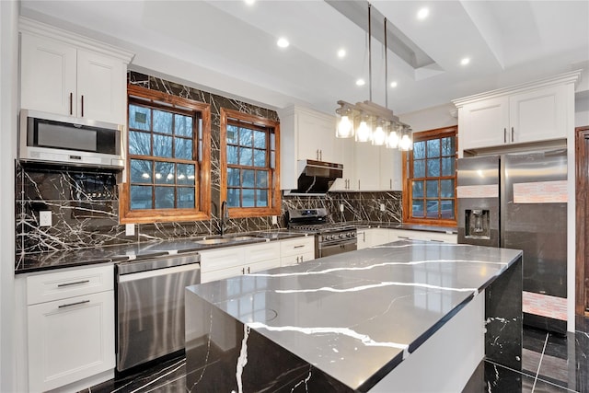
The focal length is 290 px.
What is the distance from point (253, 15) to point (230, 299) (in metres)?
1.99

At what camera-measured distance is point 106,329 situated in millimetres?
2074

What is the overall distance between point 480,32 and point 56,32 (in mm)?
3142

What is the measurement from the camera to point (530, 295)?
2953 mm

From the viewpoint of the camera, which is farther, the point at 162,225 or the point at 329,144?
the point at 329,144

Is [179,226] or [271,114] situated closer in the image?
[179,226]

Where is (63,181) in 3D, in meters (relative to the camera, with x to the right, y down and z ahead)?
(-1.89, -0.12, 2.42)

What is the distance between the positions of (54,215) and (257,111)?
2405mm

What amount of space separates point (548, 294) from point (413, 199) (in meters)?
2.03

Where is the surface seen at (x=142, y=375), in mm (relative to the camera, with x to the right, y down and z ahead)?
(-1135, 1338, 2197)

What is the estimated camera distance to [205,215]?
10.9ft

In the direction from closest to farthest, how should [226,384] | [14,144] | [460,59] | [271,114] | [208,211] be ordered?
[226,384], [14,144], [460,59], [208,211], [271,114]

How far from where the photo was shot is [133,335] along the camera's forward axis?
217 centimetres

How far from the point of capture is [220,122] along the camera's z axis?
347 centimetres

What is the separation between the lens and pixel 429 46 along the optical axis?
2557 millimetres

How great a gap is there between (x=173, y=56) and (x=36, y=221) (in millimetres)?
1848

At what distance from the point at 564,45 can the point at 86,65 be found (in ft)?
13.3

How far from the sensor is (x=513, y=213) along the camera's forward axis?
9.92ft

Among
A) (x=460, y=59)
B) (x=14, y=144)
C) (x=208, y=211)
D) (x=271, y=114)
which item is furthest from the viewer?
(x=271, y=114)

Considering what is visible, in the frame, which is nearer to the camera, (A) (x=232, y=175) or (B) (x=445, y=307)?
(B) (x=445, y=307)

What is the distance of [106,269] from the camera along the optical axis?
206cm

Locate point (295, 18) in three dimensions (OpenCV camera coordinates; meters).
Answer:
(0.01, -1.33, 2.21)

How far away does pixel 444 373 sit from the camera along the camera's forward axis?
1.67 metres
